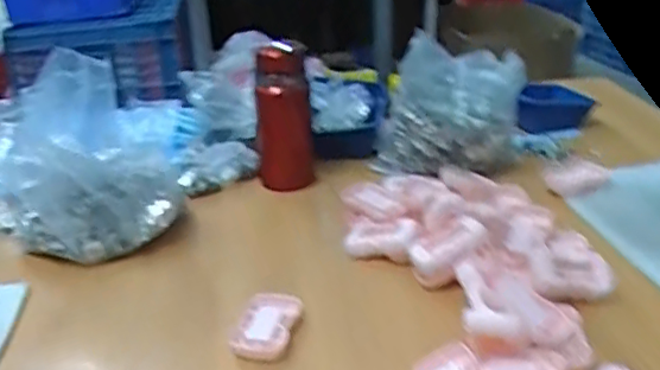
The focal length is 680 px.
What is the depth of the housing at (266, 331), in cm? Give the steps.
Edges: (281, 293), (250, 359)
Actual span ≈ 7.4 cm
Span in the image = √((281 − 250)² + (359 − 293)²) = 73 px
Distance = focal length × actual span ÷ span in the image = 680 × 7.4 ÷ 73 = 68.9 cm
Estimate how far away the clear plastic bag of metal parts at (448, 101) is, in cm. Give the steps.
Edges: (421, 29), (388, 174)
Actual span ≈ 22.9 cm
Span in the image = √((421 − 388)² + (174 − 29)²) = 149 px
Distance = focal length × actual span ÷ span in the image = 680 × 22.9 ÷ 149 = 104.5 cm
